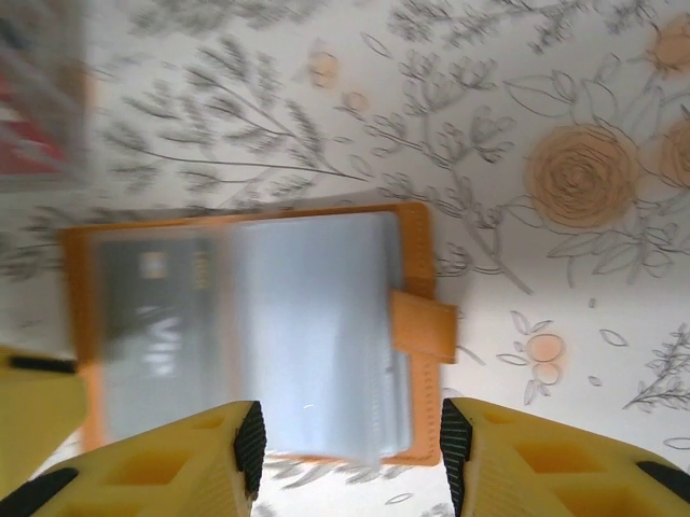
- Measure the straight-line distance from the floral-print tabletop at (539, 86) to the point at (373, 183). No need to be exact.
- 3 inches
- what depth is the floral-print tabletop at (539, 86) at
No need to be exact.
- 6 inches
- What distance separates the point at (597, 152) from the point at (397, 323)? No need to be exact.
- 4 inches
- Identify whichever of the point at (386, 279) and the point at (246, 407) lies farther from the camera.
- The point at (386, 279)
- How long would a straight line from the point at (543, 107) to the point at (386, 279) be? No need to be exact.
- 3 inches
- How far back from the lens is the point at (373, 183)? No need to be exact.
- 7 inches
